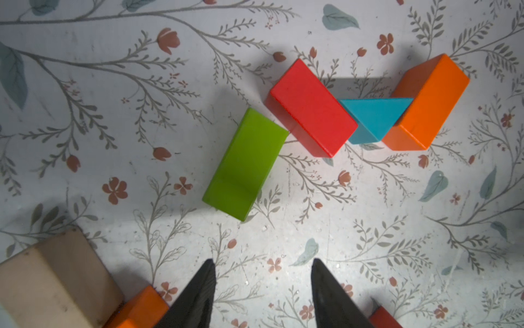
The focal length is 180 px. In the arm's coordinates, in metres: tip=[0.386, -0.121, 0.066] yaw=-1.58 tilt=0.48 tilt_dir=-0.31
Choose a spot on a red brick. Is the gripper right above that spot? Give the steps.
Red brick: at (313, 107)
Where the gripper would land: (252, 231)
Offset right in the picture ≈ 0.036 m
Offset up in the picture ≈ 0.084 m
Picture right, in the arm's axes = (cos(yaw), sin(yaw)) = (cos(-1.58), sin(-1.58)) = (-0.009, -1.000)
Picture up, in the arm's axes = (-sin(yaw), cos(yaw)) = (1.000, -0.009)
Move = offset right · picture right + offset up · picture up = 0.036 · (-0.009, -1.000) + 0.084 · (1.000, -0.009) = (0.084, -0.037) m
Goal = tip + move = (0.386, -0.121) + (0.084, -0.037) = (0.470, -0.158) m
Length of the move = √(0.084² + (-0.037)²) = 0.092 m
Lined up (within 0.02 m)? 0.092 ≥ 0.02, so no
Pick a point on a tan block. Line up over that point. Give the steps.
Tan block: at (54, 281)
Where the gripper would land: (252, 231)
Offset right in the picture ≈ -0.113 m
Offset up in the picture ≈ -0.010 m
Picture right, in the arm's axes = (cos(yaw), sin(yaw)) = (cos(-1.58), sin(-1.58)) = (-0.009, -1.000)
Picture up, in the arm's axes = (-sin(yaw), cos(yaw)) = (1.000, -0.009)
Move = offset right · picture right + offset up · picture up = -0.113 · (-0.009, -1.000) + (-0.010) · (1.000, -0.009) = (-0.009, 0.113) m
Goal = tip + move = (0.386, -0.121) + (-0.009, 0.113) = (0.377, -0.008) m
Length of the move = √((-0.009)² + 0.113²) = 0.113 m
Lined up already (within 0.02 m)? 0.113 ≥ 0.02, so no
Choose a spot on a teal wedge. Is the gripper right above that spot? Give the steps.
Teal wedge: at (374, 113)
Where the gripper would land: (252, 231)
Offset right in the picture ≈ 0.079 m
Offset up in the picture ≈ 0.082 m
Picture right, in the arm's axes = (cos(yaw), sin(yaw)) = (cos(-1.58), sin(-1.58)) = (-0.009, -1.000)
Picture up, in the arm's axes = (-sin(yaw), cos(yaw)) = (1.000, -0.009)
Move = offset right · picture right + offset up · picture up = 0.079 · (-0.009, -1.000) + 0.082 · (1.000, -0.009) = (0.081, -0.080) m
Goal = tip + move = (0.386, -0.121) + (0.081, -0.080) = (0.467, -0.201) m
Length of the move = √(0.081² + (-0.080)²) = 0.114 m
Lined up (within 0.02 m)? 0.114 ≥ 0.02, so no
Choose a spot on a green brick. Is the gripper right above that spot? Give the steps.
Green brick: at (245, 163)
Where the gripper would land: (252, 231)
Offset right in the picture ≈ -0.007 m
Offset up in the picture ≈ 0.051 m
Picture right, in the arm's axes = (cos(yaw), sin(yaw)) = (cos(-1.58), sin(-1.58)) = (-0.009, -1.000)
Picture up, in the arm's axes = (-sin(yaw), cos(yaw)) = (1.000, -0.009)
Move = offset right · picture right + offset up · picture up = -0.007 · (-0.009, -1.000) + 0.051 · (1.000, -0.009) = (0.051, 0.007) m
Goal = tip + move = (0.386, -0.121) + (0.051, 0.007) = (0.437, -0.114) m
Length of the move = √(0.051² + 0.007²) = 0.051 m
Lined up (within 0.02 m)? 0.051 ≥ 0.02, so no
